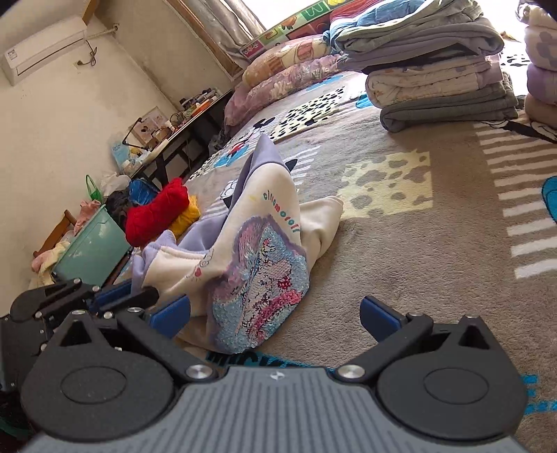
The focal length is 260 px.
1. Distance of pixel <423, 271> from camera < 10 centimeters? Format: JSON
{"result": false}
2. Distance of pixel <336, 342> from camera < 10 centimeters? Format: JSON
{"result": false}
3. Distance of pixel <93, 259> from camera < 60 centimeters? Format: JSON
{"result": false}
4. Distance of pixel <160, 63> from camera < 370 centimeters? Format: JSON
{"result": true}
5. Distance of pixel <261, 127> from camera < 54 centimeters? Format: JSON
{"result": false}
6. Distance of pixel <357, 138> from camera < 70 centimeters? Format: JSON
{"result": true}
